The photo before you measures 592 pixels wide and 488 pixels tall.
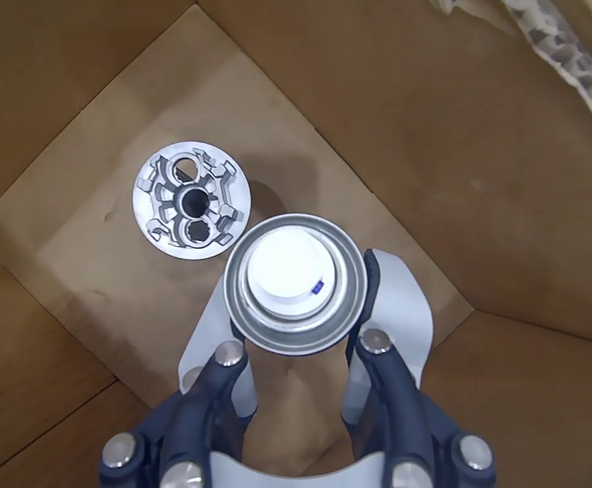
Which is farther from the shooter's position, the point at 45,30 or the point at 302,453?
the point at 302,453

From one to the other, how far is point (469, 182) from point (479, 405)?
11.6 centimetres

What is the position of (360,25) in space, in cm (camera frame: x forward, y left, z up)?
(10.9, -2.3, 7.7)

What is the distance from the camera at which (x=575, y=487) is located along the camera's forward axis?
90mm

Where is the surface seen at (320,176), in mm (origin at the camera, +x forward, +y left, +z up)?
(217, -17, 45)

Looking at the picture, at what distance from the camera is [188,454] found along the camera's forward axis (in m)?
0.063

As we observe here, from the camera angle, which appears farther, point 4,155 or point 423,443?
point 4,155

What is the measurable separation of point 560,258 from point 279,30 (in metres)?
0.164

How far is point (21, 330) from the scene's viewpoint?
7.22 inches

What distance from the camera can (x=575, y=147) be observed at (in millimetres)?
75

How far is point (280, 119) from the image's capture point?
0.216 m

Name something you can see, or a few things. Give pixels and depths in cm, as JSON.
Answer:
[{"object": "round metal disc", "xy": [192, 199], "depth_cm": 16.0}, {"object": "cardboard box", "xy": [486, 148], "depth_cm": 10.2}, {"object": "metal can", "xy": [289, 271], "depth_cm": 9.0}]

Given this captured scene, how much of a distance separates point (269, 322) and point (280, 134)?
15.8 centimetres

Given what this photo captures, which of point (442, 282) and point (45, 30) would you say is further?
point (442, 282)

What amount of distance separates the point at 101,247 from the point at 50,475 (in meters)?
0.130

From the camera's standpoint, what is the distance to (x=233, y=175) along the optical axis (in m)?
0.160

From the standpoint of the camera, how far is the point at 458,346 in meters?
0.200

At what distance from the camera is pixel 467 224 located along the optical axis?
14.8 cm
